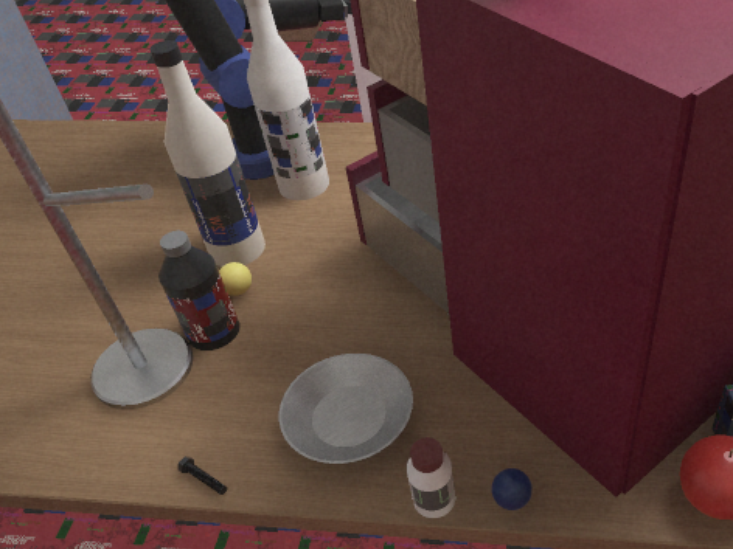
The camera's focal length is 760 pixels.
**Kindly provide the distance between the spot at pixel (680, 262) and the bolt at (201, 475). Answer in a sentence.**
The real-world distance between the spot at pixel (680, 262) and the bolt at (201, 475) is approximately 0.532 meters.

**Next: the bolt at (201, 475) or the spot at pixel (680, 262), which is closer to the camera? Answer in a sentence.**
For the bolt at (201, 475) versus the spot at pixel (680, 262), closer to the camera is the spot at pixel (680, 262).

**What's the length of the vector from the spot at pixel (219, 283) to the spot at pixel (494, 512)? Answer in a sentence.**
Measured point to point, the spot at pixel (219, 283) and the spot at pixel (494, 512) are 0.408 meters apart.

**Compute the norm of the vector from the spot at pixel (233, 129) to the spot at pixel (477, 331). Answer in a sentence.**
A straight line from the spot at pixel (233, 129) to the spot at pixel (477, 331) would be 0.549 meters long.

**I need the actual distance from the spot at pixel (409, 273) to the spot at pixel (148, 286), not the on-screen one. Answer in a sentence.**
The spot at pixel (148, 286) lies at a distance from the spot at pixel (409, 273) of about 0.355 meters.

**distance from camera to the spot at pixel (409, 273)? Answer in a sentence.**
From where the picture was taken, the spot at pixel (409, 273) is about 0.949 meters away.

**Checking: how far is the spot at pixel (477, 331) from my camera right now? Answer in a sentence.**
The spot at pixel (477, 331) appears at a camera distance of 0.798 meters.

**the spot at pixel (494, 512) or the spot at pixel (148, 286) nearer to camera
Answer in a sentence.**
Weighing the spot at pixel (494, 512) against the spot at pixel (148, 286) for camera distance, the nearer is the spot at pixel (494, 512).

